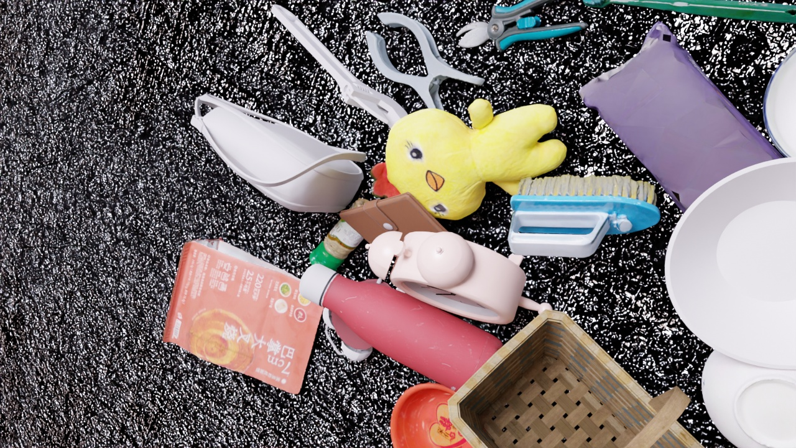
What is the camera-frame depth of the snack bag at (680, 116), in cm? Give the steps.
Edge pixels: (658, 22), (779, 158)
True size across the view ≈ 16.4 cm
Size in the image = √((779 - 658)² + (158 - 22)²) = 182 px
Focal length ≈ 570 px
Distance = focal length · true size / size in the image = 570 · 16.4 / 182 = 51.4 cm
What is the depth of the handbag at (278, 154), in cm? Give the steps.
Edge pixels: (191, 123), (359, 187)
True size across the view ≈ 21.6 cm
Size in the image = √((359 - 191)² + (187 - 123)²) = 180 px
Distance = focal length · true size / size in the image = 570 · 21.6 / 180 = 68.4 cm
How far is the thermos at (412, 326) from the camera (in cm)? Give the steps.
Edge pixels: (301, 276), (481, 366)
True size across the view ≈ 22.7 cm
Size in the image = √((481 - 301)² + (366 - 276)²) = 201 px
Distance = focal length · true size / size in the image = 570 · 22.7 / 201 = 64.4 cm
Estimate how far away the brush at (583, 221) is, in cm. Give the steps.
Edge pixels: (512, 216), (660, 216)
True size across the view ≈ 14.4 cm
Size in the image = 660 - 512 = 148 px
Distance = focal length · true size / size in the image = 570 · 14.4 / 148 = 55.5 cm
